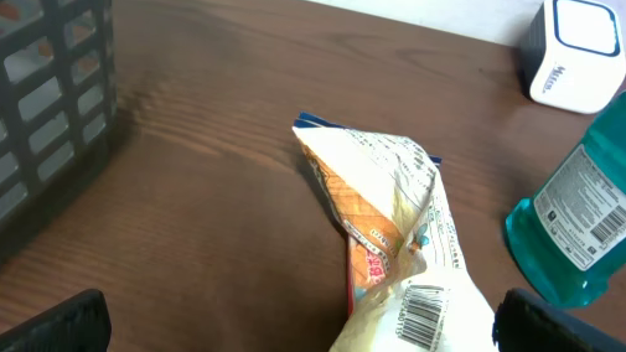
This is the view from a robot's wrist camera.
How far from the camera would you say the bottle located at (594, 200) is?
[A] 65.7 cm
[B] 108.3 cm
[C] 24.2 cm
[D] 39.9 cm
C
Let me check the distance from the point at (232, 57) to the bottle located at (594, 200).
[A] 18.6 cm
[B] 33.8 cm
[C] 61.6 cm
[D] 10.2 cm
B
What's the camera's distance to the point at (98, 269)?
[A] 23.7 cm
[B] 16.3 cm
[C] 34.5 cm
A
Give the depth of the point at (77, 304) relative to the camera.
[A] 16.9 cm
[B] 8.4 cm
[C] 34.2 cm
B
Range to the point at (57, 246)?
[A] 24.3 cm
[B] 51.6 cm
A
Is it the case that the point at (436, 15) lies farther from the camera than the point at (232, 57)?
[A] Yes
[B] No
A
